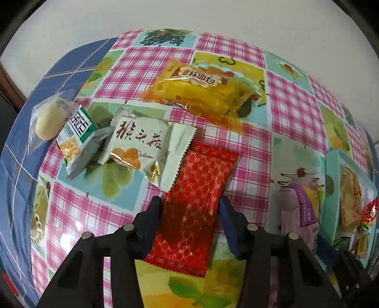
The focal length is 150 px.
the green-white packet seen at (x=75, y=134) vs the purple packet seen at (x=300, y=208) closest	The purple packet.
the red patterned packet seen at (x=199, y=189) real width	46 millimetres.
the white packet seen at (x=142, y=144) depth estimate	125 millimetres.
